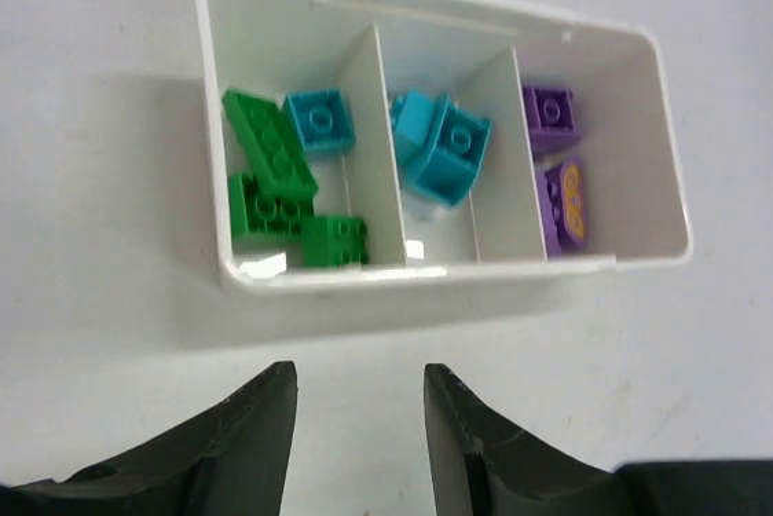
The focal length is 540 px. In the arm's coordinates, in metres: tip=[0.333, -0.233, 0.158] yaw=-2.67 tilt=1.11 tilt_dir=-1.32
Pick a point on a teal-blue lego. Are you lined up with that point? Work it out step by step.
Teal-blue lego: at (319, 116)
Going straight down, the gripper lands at: (259, 393)
Error right in the picture ≈ 0.021 m
Error up in the picture ≈ 0.149 m
Picture right, in the arm's axes = (cos(yaw), sin(yaw)) = (cos(-2.67), sin(-2.67)) = (-0.891, -0.454)
Picture up, in the arm's axes = (-sin(yaw), cos(yaw)) = (0.454, -0.891)
Move = error right × picture right + error up × picture up = 0.021 × (-0.891, -0.454) + 0.149 × (0.454, -0.891) = (0.049, -0.142) m
Target = tip + move = (0.333, -0.233) + (0.049, -0.142) = (0.382, -0.375) m
Length of the move = √(0.049² + (-0.142)²) = 0.150 m
Lined up (within 0.02 m)? 0.150 ≥ 0.02, so no
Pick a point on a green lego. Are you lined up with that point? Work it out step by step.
Green lego: at (267, 136)
Going straight down, the gripper lands at: (259, 393)
Error right in the picture ≈ -0.007 m
Error up in the picture ≈ 0.132 m
Picture right, in the arm's axes = (cos(yaw), sin(yaw)) = (cos(-2.67), sin(-2.67)) = (-0.891, -0.454)
Picture up, in the arm's axes = (-sin(yaw), cos(yaw)) = (0.454, -0.891)
Move = error right × picture right + error up × picture up = -0.007 × (-0.891, -0.454) + 0.132 × (0.454, -0.891) = (0.066, -0.114) m
Target = tip + move = (0.333, -0.233) + (0.066, -0.114) = (0.399, -0.347) m
Length of the move = √(0.066² + (-0.114)²) = 0.132 m
Lined up (within 0.02 m)? 0.132 ≥ 0.02, so no
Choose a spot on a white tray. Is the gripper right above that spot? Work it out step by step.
White tray: at (279, 36)
Going straight down, the gripper lands at: (259, 393)
Error right in the picture ≈ -0.008 m, after correcting for the viewing angle (in raw pixels, the point is right of the landing spot)
Error up in the picture ≈ 0.171 m
Picture right, in the arm's axes = (cos(yaw), sin(yaw)) = (cos(-2.67), sin(-2.67)) = (-0.891, -0.454)
Picture up, in the arm's axes = (-sin(yaw), cos(yaw)) = (0.454, -0.891)
Move = error right × picture right + error up × picture up = -0.008 × (-0.891, -0.454) + 0.171 × (0.454, -0.891) = (0.085, -0.149) m
Target = tip + move = (0.333, -0.233) + (0.085, -0.149) = (0.418, -0.382) m
Length of the move = √(0.085² + (-0.149)²) = 0.172 m
Lined up (within 0.02 m)? 0.172 ≥ 0.02, so no
